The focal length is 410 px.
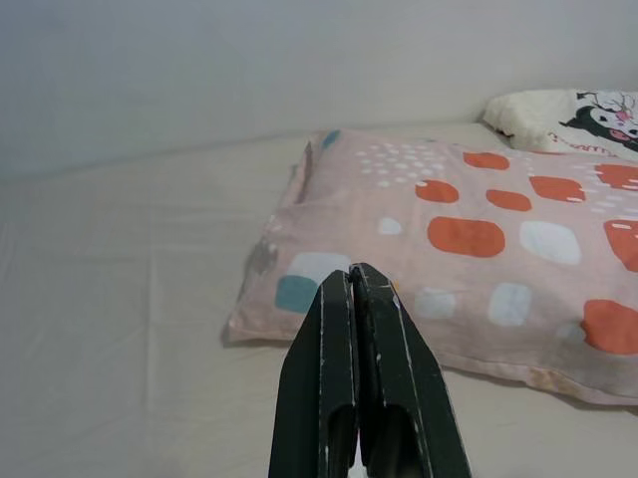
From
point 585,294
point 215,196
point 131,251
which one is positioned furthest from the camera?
point 215,196

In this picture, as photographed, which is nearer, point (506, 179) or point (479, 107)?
point (506, 179)

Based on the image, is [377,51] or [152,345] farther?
[377,51]

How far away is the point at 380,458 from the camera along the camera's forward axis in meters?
0.068

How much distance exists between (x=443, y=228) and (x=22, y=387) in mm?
530

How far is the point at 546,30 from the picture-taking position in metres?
0.858

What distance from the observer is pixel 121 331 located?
0.539m

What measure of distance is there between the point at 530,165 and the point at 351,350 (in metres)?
0.517

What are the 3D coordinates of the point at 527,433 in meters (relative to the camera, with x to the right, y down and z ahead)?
(0.204, 0.194, 0.407)

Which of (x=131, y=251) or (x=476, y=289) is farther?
(x=131, y=251)

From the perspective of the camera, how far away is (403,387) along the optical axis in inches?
2.66

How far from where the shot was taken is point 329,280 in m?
0.097

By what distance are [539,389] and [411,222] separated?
225mm

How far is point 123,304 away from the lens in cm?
57.2

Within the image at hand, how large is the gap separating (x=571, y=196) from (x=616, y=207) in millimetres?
45

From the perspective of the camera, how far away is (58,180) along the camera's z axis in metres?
0.814

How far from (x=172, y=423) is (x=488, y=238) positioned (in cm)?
38.9

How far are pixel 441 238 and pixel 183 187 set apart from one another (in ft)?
1.736

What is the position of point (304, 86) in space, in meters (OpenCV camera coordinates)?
(-0.036, -0.308, 0.824)

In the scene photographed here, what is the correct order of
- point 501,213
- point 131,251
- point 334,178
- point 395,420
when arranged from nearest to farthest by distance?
point 395,420, point 501,213, point 334,178, point 131,251

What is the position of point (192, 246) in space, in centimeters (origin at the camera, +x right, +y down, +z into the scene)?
(-20.5, 1.2, 65.0)

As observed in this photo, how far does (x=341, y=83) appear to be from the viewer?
83.6 centimetres

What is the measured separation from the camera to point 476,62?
86.9cm
